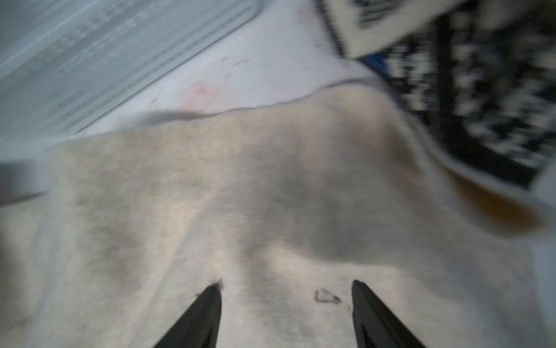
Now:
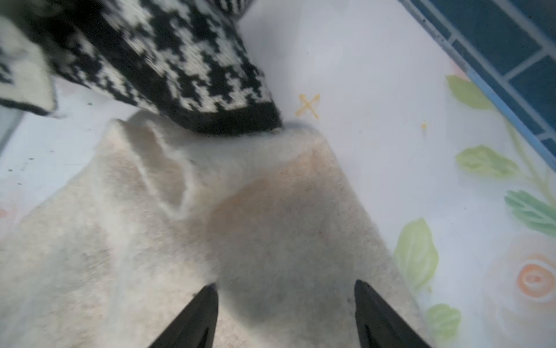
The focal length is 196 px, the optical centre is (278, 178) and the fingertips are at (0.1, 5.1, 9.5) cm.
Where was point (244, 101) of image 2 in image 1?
[536, 163]
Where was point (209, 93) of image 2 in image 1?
[521, 142]
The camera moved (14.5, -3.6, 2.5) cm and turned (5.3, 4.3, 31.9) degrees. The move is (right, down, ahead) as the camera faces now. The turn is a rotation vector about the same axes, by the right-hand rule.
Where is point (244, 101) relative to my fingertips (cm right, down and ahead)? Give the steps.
Match in image 1: (536, 163)
Lens distortion: small
With the camera's turn undone = (536, 163) rotated by (-5.3, -4.3, -31.9) degrees = (457, 65)
Disparity in x = 457 − 244 = 213 px
Pixels from centre = 457 − 278 = 179 px
Depth = (focal length × move right − pixels from centre × move ahead) ÷ disparity = (196 × 14.5 − 179 × 2.5) ÷ 213 = (2842 − 447.5) ÷ 213 = 2394.5 ÷ 213 = 11.2 cm
Right of the camera ≈ -2.0 cm
Down from the camera ≈ -4.1 cm
From the fingertips = (right, down, depth) − fingertips = (-2.0, -4.1, 11.2) − (0.1, 5.1, 9.5) = (-2.1, -9.2, 1.7) cm
Would closing now pinch that exact spot? no
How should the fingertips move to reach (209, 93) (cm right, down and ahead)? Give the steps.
Match in image 1: (521, 142)
Lens distortion: small
With the camera's turn undone = (521, 142) rotated by (-5.3, -4.3, -31.9) degrees = (436, 57)
Disparity in x = 436 − 209 = 227 px
Pixels from centre = 436 − 278 = 158 px
Depth = (focal length × move right − pixels from centre × move ahead) ÷ disparity = (196 × 14.5 − 158 × 2.5) ÷ 227 = (2842 − 395) ÷ 227 = 2447 ÷ 227 = 10.8 cm
Right of the camera ≈ -3.8 cm
Down from the camera ≈ -4.3 cm
From the fingertips = (right, down, depth) − fingertips = (-3.8, -4.3, 10.8) − (0.1, 5.1, 9.5) = (-3.9, -9.4, 1.3) cm
Would closing now pinch that exact spot? no
